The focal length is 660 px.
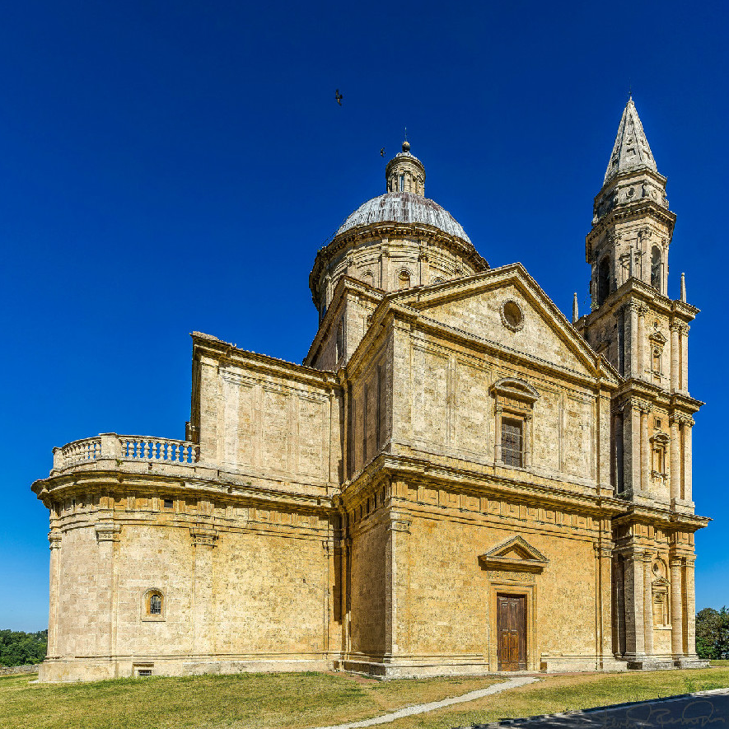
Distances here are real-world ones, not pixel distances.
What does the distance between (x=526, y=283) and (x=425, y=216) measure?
37.3 ft

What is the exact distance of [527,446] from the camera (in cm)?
2430

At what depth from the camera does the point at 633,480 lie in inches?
1066

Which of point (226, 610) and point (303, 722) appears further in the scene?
point (226, 610)

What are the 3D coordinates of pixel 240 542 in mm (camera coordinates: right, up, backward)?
(-4267, -6146, -22796)

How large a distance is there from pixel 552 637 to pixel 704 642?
39.3 meters

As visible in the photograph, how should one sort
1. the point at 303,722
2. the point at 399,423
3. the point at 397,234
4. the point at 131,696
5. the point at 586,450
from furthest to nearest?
the point at 397,234 > the point at 586,450 > the point at 399,423 > the point at 131,696 > the point at 303,722

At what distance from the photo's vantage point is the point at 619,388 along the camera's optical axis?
93.2ft

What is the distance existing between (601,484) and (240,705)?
16482 millimetres

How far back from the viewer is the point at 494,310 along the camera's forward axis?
82.8 feet

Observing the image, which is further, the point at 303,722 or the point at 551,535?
the point at 551,535

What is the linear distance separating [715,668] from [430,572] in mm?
12996

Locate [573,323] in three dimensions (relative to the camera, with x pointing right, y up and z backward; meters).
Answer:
(10.49, 2.06, -33.19)

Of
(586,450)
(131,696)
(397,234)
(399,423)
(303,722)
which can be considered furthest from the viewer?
(397,234)

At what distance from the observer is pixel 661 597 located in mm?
26664

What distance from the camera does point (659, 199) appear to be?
3245 cm

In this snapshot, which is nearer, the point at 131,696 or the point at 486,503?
the point at 131,696

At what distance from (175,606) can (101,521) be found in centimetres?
364

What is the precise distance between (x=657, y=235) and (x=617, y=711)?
2438cm

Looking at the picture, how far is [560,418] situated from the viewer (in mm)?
25432

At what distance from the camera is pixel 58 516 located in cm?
2237

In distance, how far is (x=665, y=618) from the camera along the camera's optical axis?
2654 cm

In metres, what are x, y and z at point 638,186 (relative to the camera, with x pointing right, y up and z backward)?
(13.42, 8.70, -32.45)
